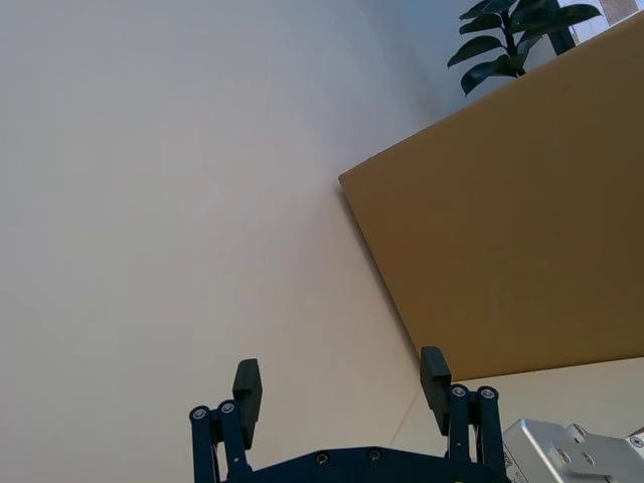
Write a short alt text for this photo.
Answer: An empty robot gripper near a large brown panel, with plant leaves behind it.
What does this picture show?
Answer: A dark two-fingered gripper is in front of a pale surface, with a large plain brown panel to the right, a silver metal device below it and a leafy green plant above it.
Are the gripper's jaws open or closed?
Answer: Open
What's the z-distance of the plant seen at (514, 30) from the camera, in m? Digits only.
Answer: 1.510
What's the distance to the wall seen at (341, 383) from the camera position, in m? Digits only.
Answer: 0.687
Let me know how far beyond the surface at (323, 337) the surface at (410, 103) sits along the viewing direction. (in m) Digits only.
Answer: 0.767
